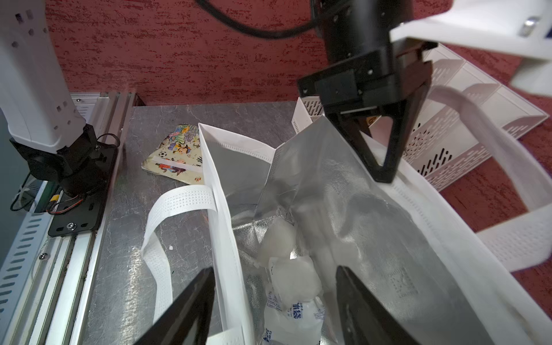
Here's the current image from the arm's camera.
Input: Which is closer to the camera if you compare the point at (132,93) and the point at (248,235)?
Output: The point at (248,235)
Input: What is the Euclidean distance between the point at (114,250) and the point at (226,207)? A rough figure will do.
Output: 33cm
Input: Can you tell how far the point at (291,78) is from the camera? A rough figure will do.
Output: 69cm
